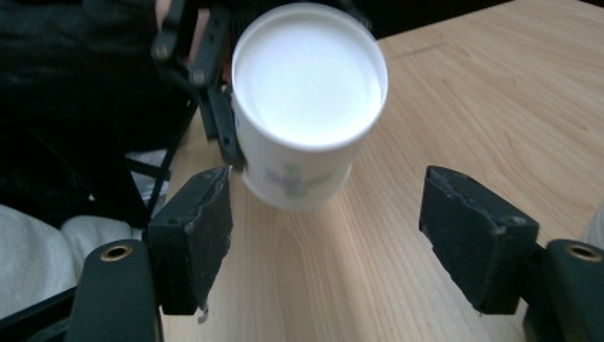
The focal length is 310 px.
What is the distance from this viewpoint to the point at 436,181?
0.090m

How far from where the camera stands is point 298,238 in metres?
0.263

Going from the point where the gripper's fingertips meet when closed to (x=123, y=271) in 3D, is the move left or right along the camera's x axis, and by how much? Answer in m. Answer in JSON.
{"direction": "left", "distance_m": 0.043}

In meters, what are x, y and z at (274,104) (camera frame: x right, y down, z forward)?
(-0.009, -0.023, 0.107)

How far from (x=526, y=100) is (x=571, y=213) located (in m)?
0.147

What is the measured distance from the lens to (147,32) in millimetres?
264

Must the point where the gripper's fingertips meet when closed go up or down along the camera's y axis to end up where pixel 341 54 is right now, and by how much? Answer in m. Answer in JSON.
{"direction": "up", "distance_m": 0.049}

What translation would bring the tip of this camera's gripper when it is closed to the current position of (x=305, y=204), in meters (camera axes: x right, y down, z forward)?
(-0.007, 0.009, 0.032)

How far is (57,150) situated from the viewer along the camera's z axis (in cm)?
41.2

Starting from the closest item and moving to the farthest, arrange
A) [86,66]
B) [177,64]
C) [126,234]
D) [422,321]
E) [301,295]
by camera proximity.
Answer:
[177,64]
[422,321]
[301,295]
[86,66]
[126,234]

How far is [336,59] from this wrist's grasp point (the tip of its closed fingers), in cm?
4.7

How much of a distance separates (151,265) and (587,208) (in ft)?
0.938

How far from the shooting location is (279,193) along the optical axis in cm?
13.7

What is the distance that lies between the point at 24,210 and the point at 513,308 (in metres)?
0.416

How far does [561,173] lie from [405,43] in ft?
0.989

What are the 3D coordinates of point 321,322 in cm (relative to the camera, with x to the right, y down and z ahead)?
(1.3, 10.3, 20.9)

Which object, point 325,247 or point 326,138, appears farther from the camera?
point 325,247

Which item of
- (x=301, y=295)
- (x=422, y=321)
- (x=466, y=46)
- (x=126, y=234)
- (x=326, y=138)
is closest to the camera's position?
(x=326, y=138)

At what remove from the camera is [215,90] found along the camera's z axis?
150 millimetres

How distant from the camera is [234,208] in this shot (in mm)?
306

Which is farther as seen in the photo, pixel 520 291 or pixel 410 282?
pixel 410 282

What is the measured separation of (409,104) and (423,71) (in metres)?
0.075

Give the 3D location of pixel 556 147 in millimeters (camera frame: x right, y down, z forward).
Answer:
(222, -20, 268)

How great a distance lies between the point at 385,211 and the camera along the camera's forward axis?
10.31 inches

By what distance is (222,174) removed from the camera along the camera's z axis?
0.096m

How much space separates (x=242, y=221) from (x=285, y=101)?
8.00 inches

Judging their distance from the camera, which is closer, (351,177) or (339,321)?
(339,321)
